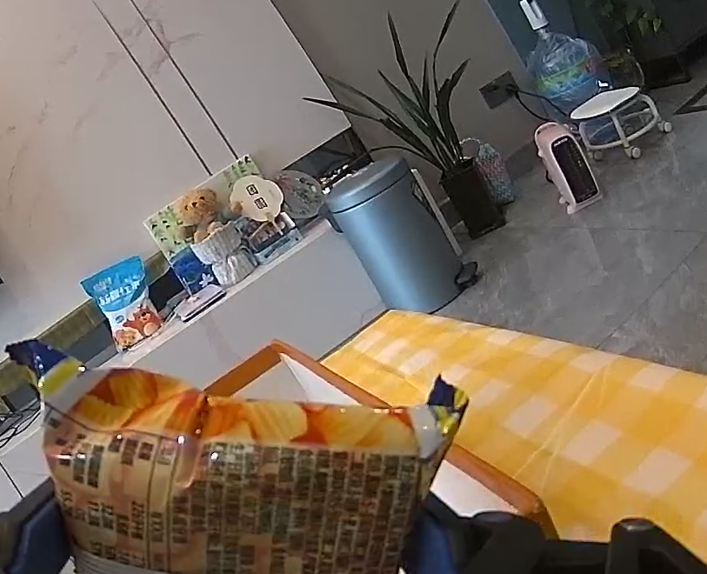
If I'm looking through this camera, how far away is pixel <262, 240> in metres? 1.83 meters
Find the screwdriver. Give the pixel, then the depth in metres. I can't answer that: there isn't a screwdriver in the photo.
